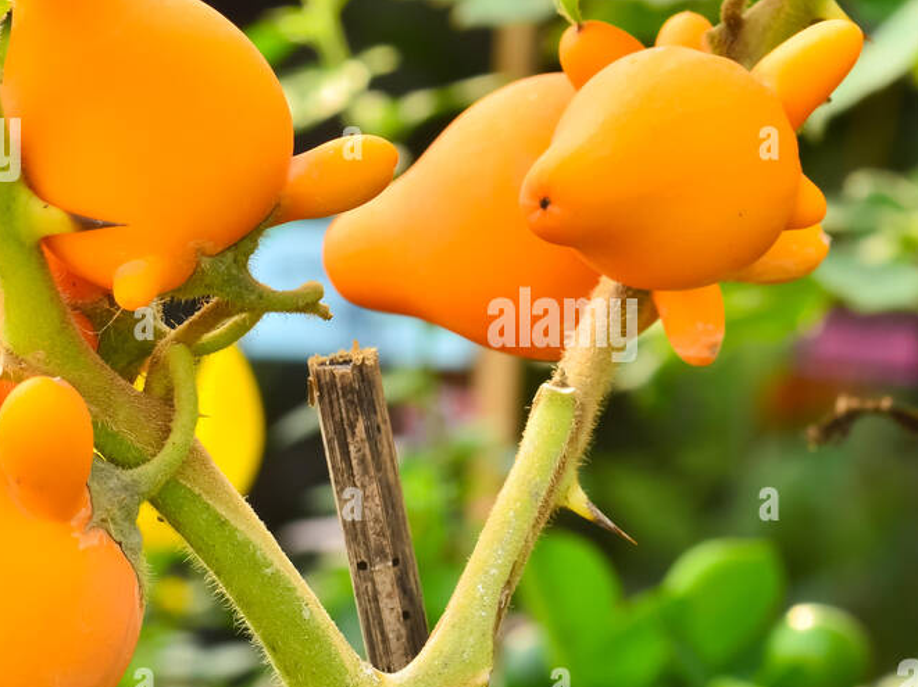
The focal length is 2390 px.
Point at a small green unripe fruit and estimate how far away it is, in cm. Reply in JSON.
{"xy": [815, 654], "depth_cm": 67.4}
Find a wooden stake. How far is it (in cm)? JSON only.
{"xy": [392, 604], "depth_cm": 37.4}
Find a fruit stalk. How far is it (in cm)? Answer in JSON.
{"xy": [79, 365], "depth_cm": 31.8}
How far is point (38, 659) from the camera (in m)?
0.30
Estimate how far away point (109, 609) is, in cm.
31.2
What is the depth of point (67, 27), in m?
0.31
